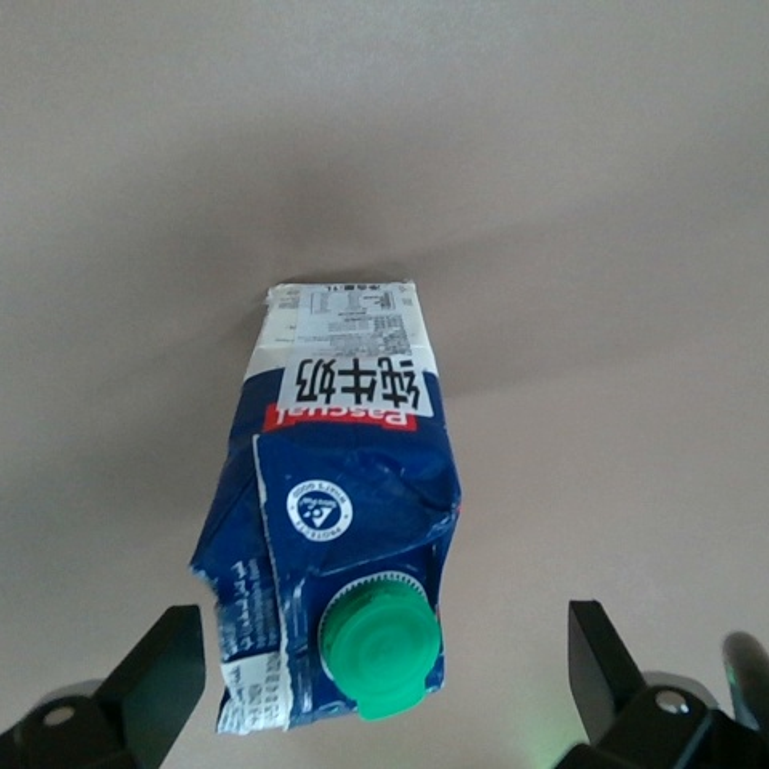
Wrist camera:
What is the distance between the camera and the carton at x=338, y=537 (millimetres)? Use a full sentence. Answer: Looking through the camera, the carton is about 161 mm away.
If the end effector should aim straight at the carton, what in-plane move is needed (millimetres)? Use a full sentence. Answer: The planar move that aligns the end effector with the carton is 12 mm to the left and 21 mm up.
